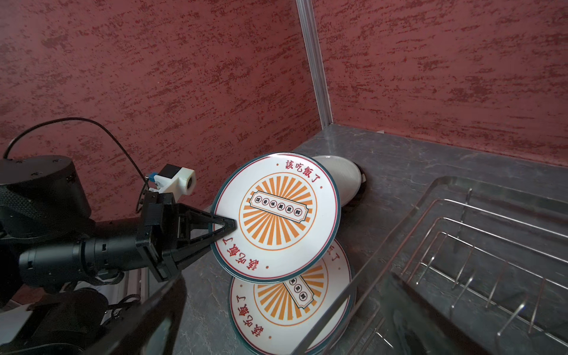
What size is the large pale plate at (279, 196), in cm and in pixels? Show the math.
Real span: about 17.7 cm
Edge pixels: (275, 282), (277, 153)
Span in pixels = sqrt((277 - 275)^2 + (282 - 153)^2) = 129 px
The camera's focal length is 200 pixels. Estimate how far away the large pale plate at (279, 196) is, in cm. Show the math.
Distance from the camera = focal length * real span / span in pixels = 200 * 17.7 / 129 = 27.4 cm
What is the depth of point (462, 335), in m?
0.061
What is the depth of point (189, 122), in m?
0.558
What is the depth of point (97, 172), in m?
0.481
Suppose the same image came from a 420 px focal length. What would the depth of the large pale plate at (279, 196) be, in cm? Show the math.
Distance from the camera = focal length * real span / span in pixels = 420 * 17.7 / 129 = 57.6 cm
